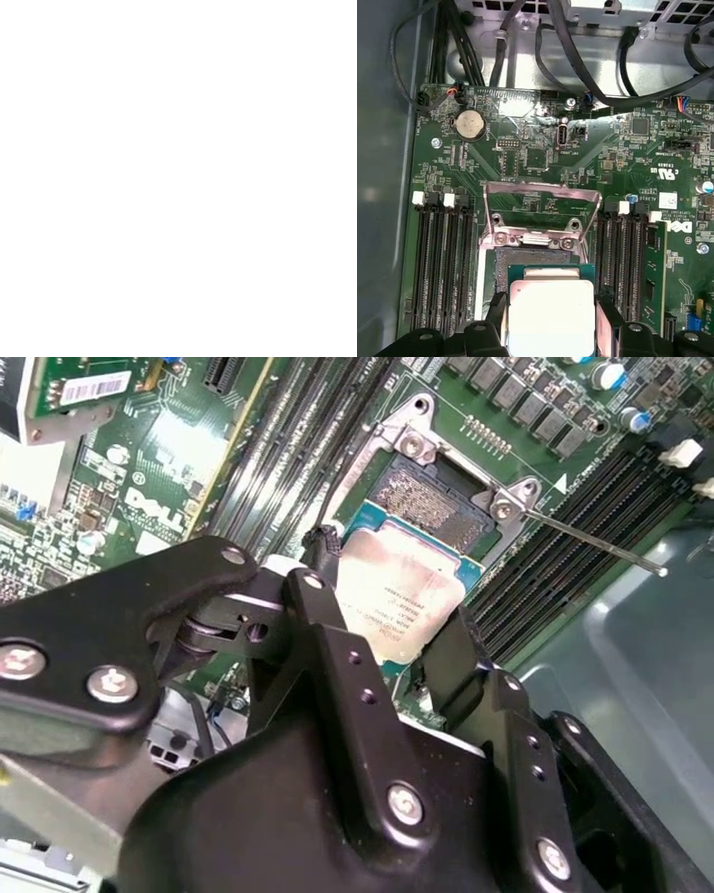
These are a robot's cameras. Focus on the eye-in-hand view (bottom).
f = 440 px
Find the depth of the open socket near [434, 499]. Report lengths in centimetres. approximately 18.4 centimetres
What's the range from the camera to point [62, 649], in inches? approximately 2.5 inches
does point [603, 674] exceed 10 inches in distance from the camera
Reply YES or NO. NO
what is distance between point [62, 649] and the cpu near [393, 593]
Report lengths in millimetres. approximately 101 millimetres
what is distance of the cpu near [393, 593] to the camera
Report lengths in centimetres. approximately 14.7 centimetres
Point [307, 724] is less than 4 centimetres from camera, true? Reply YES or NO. NO
